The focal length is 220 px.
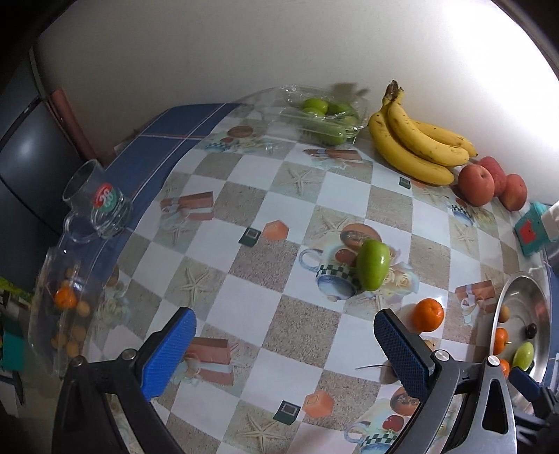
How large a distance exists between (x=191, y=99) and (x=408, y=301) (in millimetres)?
656

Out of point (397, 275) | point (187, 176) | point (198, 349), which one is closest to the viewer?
point (198, 349)

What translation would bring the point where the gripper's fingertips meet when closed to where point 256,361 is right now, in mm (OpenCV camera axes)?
(-27, 82, 63)

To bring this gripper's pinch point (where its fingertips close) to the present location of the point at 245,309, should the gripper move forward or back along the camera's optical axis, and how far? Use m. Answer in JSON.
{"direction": "forward", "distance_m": 0.088}

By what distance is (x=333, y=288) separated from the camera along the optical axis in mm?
225

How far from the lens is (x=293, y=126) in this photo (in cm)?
33.3

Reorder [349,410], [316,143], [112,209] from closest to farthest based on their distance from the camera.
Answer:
1. [349,410]
2. [112,209]
3. [316,143]

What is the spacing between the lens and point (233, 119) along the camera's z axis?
39.0cm

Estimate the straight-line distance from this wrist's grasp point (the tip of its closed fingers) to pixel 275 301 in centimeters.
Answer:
9.5

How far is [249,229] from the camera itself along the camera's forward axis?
26.3 centimetres

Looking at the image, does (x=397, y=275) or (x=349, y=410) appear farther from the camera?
(x=397, y=275)

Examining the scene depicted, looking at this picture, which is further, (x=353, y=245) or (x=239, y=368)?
(x=353, y=245)

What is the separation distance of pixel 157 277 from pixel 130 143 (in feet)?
1.42

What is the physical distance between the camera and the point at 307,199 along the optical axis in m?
0.28

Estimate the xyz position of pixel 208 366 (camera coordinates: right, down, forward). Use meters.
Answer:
(-0.079, 0.127, 0.191)

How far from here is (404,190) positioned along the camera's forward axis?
10.87 inches

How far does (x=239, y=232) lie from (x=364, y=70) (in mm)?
379

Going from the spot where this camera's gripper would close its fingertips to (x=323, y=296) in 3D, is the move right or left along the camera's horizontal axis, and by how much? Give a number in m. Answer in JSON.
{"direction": "right", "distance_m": 0.043}

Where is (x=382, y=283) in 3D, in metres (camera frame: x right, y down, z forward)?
(0.102, 0.039, 0.204)

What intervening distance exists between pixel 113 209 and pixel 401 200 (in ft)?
1.41

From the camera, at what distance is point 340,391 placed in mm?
174

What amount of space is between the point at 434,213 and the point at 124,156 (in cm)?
64.7

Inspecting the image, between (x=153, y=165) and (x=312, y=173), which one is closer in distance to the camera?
(x=312, y=173)

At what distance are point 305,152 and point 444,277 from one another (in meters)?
0.28

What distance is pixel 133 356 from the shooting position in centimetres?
6.0

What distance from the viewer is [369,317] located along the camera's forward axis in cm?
20.7

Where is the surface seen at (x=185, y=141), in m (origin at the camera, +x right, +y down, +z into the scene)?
(-0.200, -0.214, 0.371)
